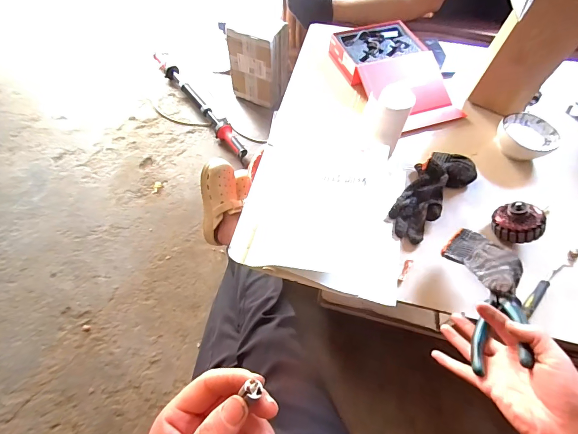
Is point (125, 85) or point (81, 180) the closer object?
point (81, 180)

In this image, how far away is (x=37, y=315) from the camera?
0.955 meters

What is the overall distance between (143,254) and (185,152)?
422 mm

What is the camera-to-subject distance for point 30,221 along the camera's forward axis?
44.82 inches

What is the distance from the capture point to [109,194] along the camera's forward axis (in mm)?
1139

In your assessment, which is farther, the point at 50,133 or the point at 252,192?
the point at 50,133

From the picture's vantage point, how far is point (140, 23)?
1.666 metres

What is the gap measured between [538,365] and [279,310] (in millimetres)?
458

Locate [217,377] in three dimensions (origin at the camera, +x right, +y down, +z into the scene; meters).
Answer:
(-0.051, 0.114, 0.231)

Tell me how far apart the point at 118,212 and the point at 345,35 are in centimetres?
90.0

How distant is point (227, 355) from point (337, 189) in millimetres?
407

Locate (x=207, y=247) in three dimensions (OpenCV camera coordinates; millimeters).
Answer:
(-263, 97, 1050)

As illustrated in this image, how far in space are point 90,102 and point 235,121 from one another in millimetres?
603

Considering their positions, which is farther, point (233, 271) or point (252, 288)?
point (233, 271)

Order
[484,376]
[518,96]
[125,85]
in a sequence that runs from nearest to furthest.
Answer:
[484,376]
[518,96]
[125,85]

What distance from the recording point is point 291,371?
56.9 centimetres

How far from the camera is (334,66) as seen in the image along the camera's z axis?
0.834 meters

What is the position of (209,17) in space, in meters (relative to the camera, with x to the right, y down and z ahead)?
(-0.389, -0.974, 1.599)

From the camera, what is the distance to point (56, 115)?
1.254 m

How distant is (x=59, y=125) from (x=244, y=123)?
71.3 cm

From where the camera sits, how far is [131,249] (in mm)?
1077

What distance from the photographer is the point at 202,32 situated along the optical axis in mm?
1563

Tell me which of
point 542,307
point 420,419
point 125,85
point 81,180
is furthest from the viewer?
point 125,85
